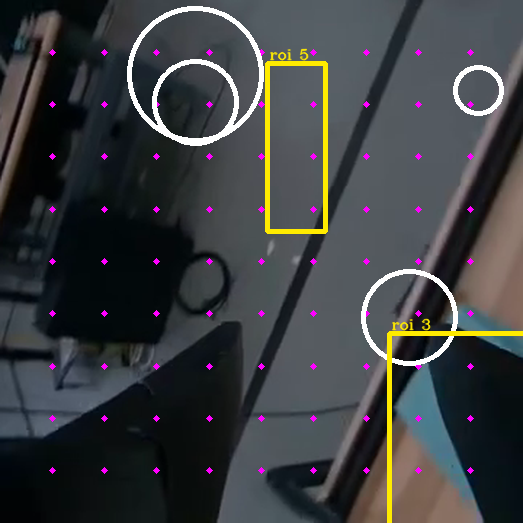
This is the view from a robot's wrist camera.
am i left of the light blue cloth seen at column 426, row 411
yes
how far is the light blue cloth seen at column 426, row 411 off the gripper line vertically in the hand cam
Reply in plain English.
8.3 in down in the wrist view.
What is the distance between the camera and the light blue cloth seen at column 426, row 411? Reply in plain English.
Approximately 16.5 in.
